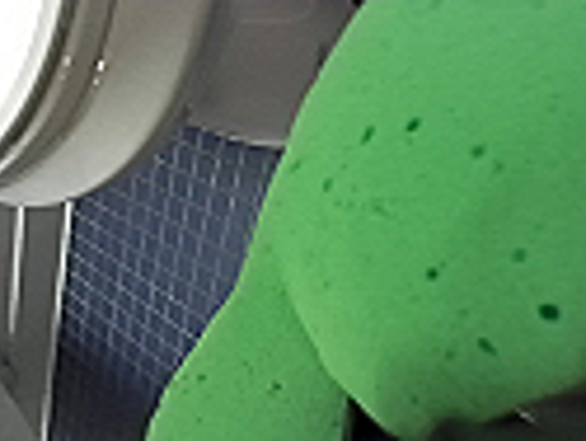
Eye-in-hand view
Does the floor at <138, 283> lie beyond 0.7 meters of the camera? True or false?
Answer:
true
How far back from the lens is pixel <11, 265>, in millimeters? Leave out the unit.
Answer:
972
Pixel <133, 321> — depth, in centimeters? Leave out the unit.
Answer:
96.7
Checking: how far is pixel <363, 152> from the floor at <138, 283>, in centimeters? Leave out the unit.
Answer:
94.4
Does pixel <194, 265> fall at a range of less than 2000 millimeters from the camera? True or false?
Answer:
true
